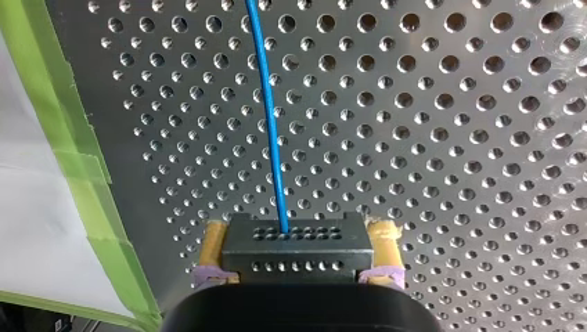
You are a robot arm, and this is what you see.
(1) How much distance separates the camera from pixel (406, 130)?
A. 11.6 cm B. 23.4 cm C. 5.7 cm
Solution: B
(2) Distance from camera: which is greater, pixel (29, 260) or pixel (396, 192)?
A. pixel (396, 192) B. pixel (29, 260)
Solution: B
(3) Find the distance between pixel (220, 136) and the camera.
A. 15.4 cm B. 8.9 cm C. 26.8 cm
Solution: C
